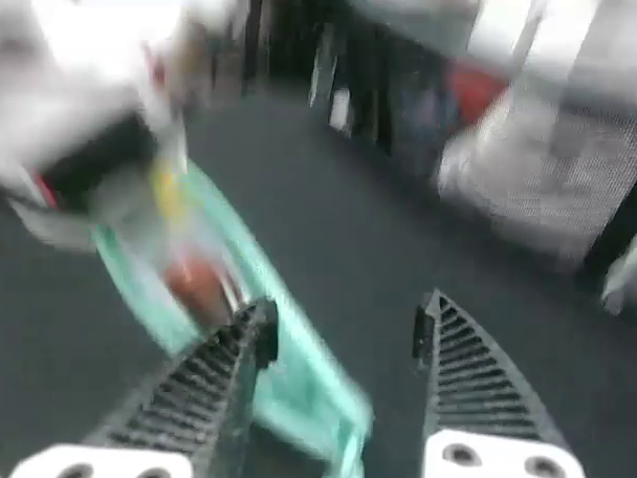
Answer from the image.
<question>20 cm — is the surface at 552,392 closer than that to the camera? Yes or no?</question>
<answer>No</answer>
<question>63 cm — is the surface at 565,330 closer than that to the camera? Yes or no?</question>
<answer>Yes</answer>
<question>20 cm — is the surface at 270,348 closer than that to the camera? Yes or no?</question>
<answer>Yes</answer>
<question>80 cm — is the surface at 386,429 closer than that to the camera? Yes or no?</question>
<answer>Yes</answer>
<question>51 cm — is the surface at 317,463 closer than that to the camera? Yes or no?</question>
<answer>Yes</answer>
